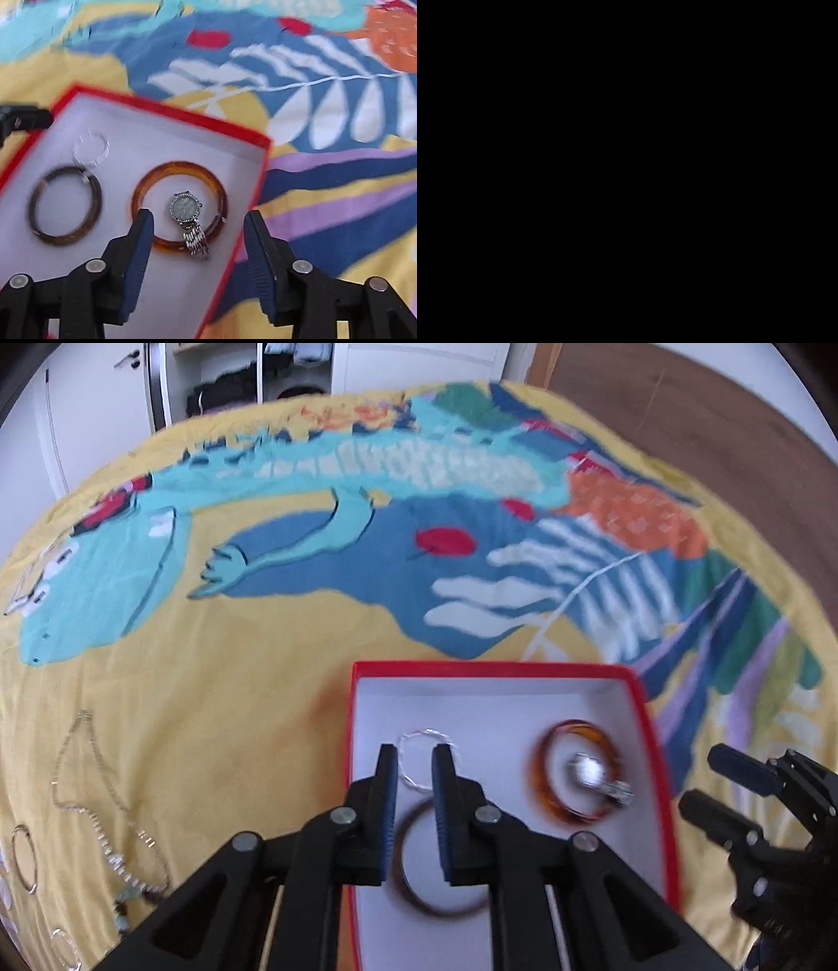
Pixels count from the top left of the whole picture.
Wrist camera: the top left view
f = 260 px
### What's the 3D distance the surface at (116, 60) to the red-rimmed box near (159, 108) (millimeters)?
Roughly 141 mm.

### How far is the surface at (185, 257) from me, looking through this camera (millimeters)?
Roughly 185 mm.

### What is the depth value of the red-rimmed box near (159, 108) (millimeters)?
Roughly 219 mm.

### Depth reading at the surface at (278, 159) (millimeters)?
Roughly 220 mm.

